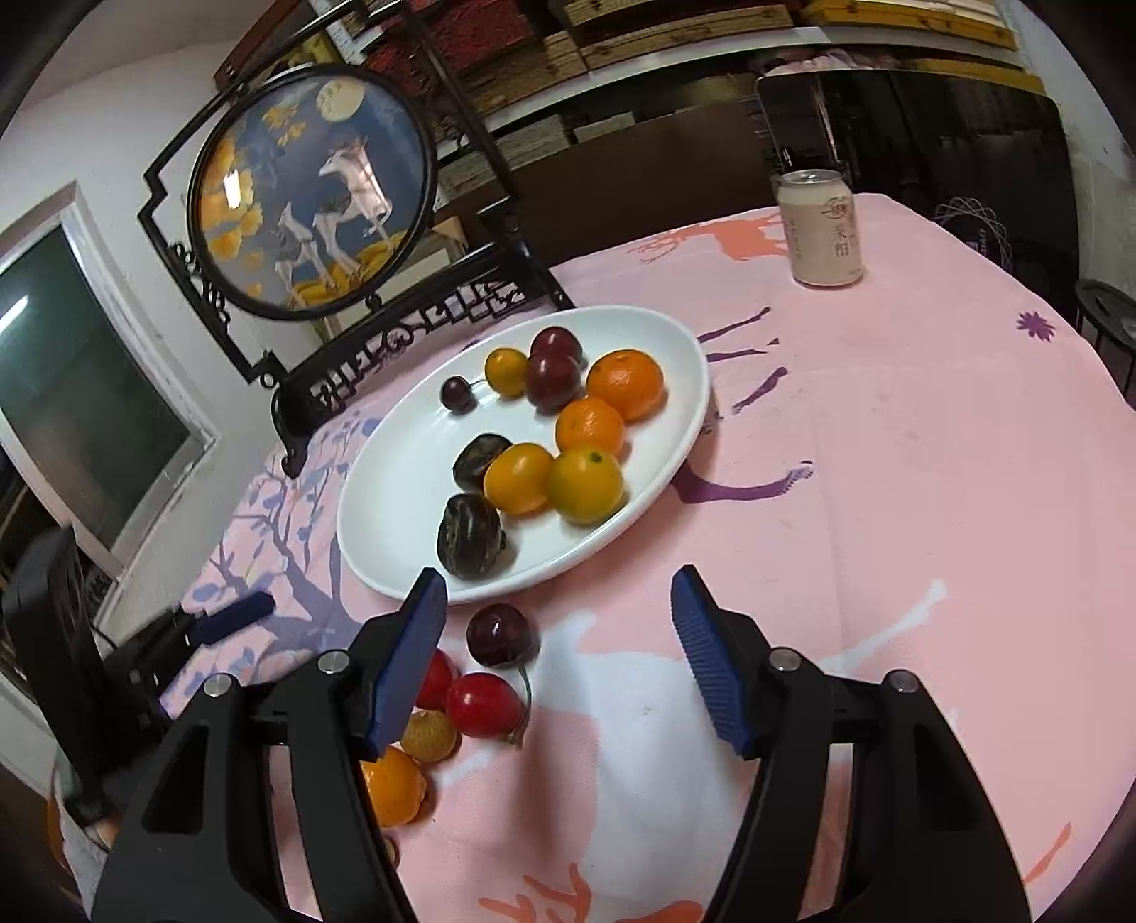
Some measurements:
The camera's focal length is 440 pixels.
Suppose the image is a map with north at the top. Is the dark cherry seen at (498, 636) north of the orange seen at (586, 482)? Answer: No.
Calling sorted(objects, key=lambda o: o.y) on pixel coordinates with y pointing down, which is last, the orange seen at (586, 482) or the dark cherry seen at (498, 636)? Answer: The dark cherry.
